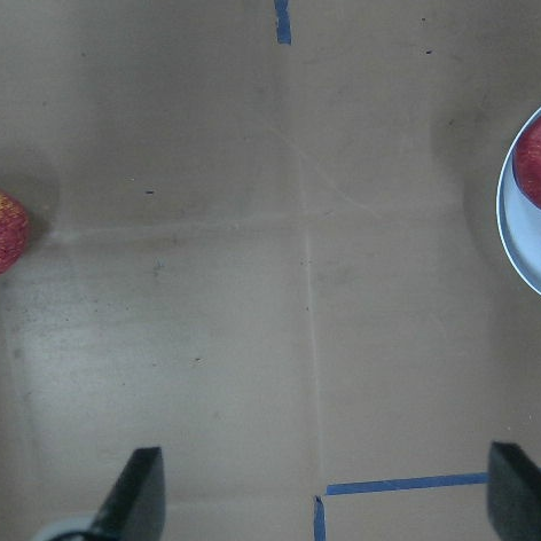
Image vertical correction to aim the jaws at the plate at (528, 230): up
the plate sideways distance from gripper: right: 7.0 inches
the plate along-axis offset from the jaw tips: 10.5 inches
